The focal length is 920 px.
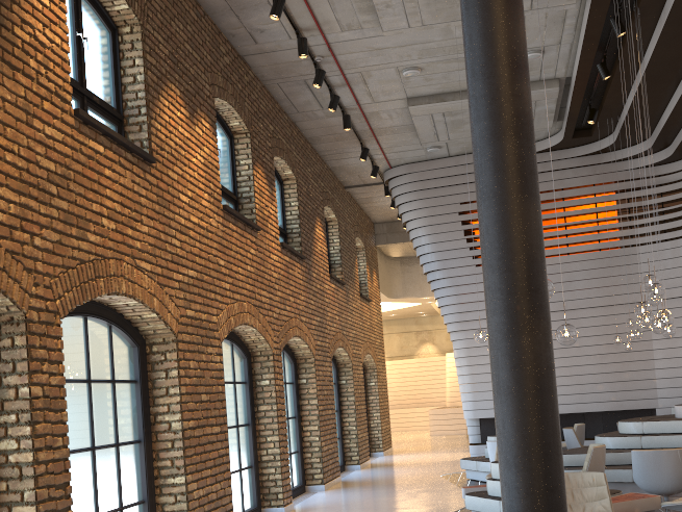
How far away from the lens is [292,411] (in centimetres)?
1487

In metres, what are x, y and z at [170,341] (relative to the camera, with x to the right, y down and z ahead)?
(-1.65, 0.83, 8.82)

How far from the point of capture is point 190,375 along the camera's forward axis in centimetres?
904

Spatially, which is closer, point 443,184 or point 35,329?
point 35,329

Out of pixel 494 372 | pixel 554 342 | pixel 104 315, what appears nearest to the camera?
pixel 494 372

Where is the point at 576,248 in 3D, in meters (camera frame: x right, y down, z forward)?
(4.48, -0.13, 17.64)

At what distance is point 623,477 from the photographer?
1136 cm

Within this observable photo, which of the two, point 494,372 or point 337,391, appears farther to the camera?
point 337,391

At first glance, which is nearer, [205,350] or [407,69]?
[205,350]

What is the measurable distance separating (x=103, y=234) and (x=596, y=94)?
10.1 meters

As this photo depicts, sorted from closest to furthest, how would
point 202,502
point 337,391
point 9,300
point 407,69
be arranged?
point 9,300
point 202,502
point 407,69
point 337,391

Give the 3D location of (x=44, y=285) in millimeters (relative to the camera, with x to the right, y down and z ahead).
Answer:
(-2052, 207, 6337)

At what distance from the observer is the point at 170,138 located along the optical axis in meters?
9.33

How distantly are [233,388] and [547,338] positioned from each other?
7045mm

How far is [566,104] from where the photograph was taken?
51.4 ft

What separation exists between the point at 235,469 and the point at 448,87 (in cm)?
676

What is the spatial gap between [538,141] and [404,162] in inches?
105

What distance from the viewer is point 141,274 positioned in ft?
26.6

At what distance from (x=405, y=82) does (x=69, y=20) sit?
22.8ft

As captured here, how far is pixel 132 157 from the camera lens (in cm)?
823

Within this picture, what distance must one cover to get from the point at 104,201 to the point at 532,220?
369 cm

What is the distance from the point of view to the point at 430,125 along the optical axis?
1586 centimetres

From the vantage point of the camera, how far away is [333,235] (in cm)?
1915
